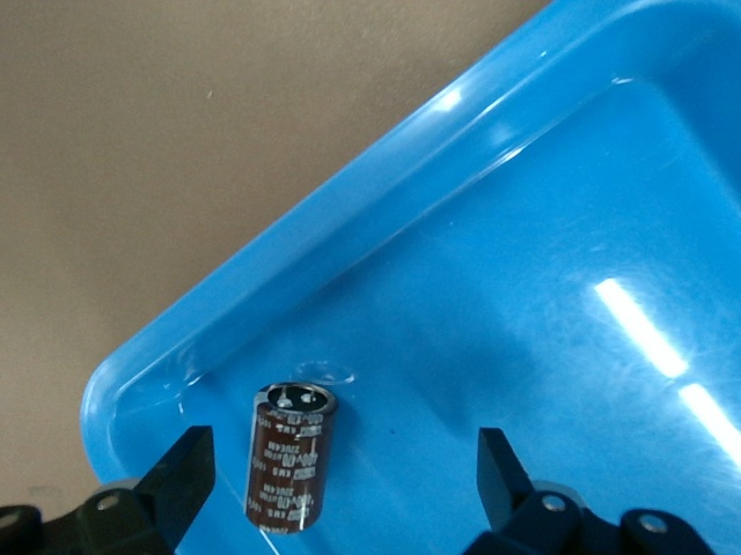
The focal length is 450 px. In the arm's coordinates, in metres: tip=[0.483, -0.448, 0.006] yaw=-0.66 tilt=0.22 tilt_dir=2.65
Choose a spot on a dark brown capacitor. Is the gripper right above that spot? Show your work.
Dark brown capacitor: pixel (293, 458)
Where the gripper would land: (354, 437)
Offset right in the picture ≈ -0.014 m
Offset up in the picture ≈ 0.005 m, after correcting for the viewing angle (in raw pixels, the point is below the landing spot)
Picture right, in the arm's axes = (cos(yaw), sin(yaw)) = (cos(-0.66), sin(-0.66)) = (0.790, -0.613)
Picture up, in the arm's axes = (-sin(yaw), cos(yaw)) = (0.613, 0.790)
Move = offset right × picture right + offset up × picture up = -0.014 × (0.790, -0.613) + 0.005 × (0.613, 0.790) = (-0.008, 0.013) m
Target = tip + move = (0.483, -0.448) + (-0.008, 0.013) = (0.475, -0.435) m
Distance to move = √((-0.008)² + 0.013²) = 0.015 m
Lined up (within 0.02 m)? 0.015 < 0.02, so yes
